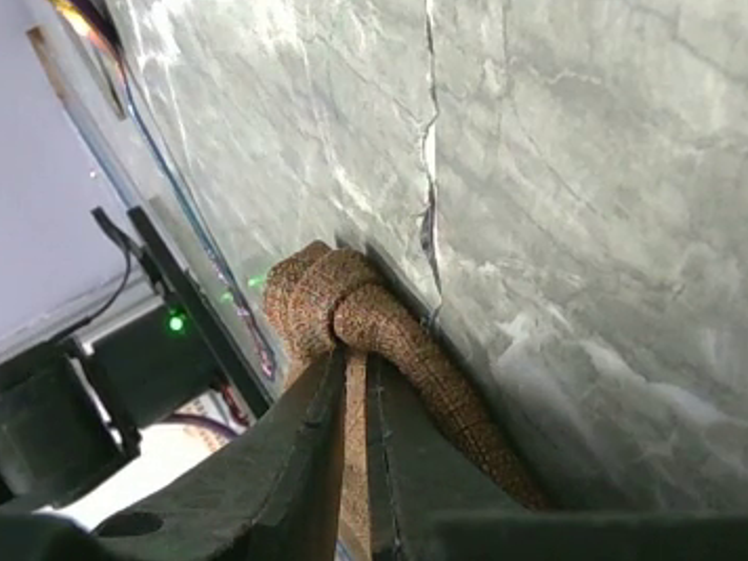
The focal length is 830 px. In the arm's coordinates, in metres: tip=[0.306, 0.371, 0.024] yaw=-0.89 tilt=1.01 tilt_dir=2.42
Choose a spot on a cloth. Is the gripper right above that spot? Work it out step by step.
Cloth: pixel (328, 297)
Where the gripper would land: (354, 372)
Error right in the image ≈ -0.009 m
Error up in the image ≈ 0.013 m
Image right, in the arm's axes = (cos(yaw), sin(yaw)) = (cos(-0.89), sin(-0.89)) = (0.629, -0.777)
Image up, in the arm's axes = (-sin(yaw), cos(yaw)) = (0.777, 0.629)
Move = error right · image right + error up · image up = -0.009 · (0.629, -0.777) + 0.013 · (0.777, 0.629) = (0.004, 0.015) m
Goal = tip + move = (0.306, 0.371) + (0.004, 0.015) = (0.310, 0.386) m
Length of the move = √(0.004² + 0.015²) = 0.016 m
Lined up (within 0.02 m)? 0.016 < 0.02, so yes
